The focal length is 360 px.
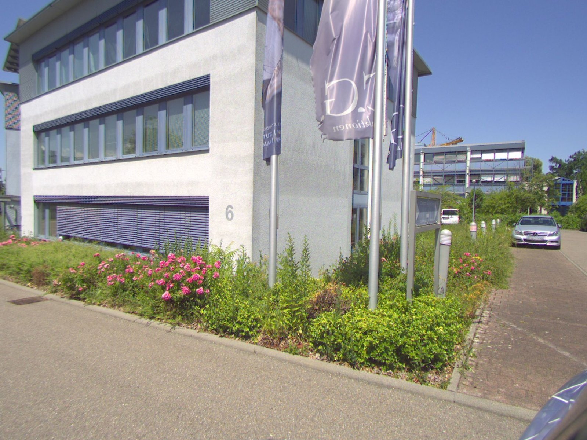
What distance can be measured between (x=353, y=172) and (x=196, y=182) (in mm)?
7264

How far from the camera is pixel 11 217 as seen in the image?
77.8 feet

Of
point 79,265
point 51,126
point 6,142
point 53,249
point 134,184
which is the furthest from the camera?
point 6,142

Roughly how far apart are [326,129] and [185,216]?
7.12 metres

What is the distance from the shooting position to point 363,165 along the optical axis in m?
14.6

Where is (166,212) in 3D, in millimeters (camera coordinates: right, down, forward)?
(-3933, -238, 11087)

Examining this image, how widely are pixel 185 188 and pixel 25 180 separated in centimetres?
1221

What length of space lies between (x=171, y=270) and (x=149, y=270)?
179 cm

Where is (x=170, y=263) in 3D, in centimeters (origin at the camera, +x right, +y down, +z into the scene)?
(-190, 64, 550)

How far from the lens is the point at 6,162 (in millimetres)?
23359

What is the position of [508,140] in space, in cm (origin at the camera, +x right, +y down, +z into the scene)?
(2735, -976, 4820)

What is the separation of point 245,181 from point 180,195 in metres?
2.58

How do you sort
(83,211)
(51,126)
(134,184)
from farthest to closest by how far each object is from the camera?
1. (51,126)
2. (83,211)
3. (134,184)

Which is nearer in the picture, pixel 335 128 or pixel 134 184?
pixel 335 128

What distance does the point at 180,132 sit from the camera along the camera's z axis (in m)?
10.9

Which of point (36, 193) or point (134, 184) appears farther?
point (36, 193)

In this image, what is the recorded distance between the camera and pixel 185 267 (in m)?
4.93

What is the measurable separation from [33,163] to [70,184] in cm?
408

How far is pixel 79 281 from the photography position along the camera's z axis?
6243 millimetres

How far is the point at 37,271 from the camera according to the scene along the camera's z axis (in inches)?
286

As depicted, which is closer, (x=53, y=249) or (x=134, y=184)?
(x=53, y=249)

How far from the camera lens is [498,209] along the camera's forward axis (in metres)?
40.4

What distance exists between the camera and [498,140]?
50.4m
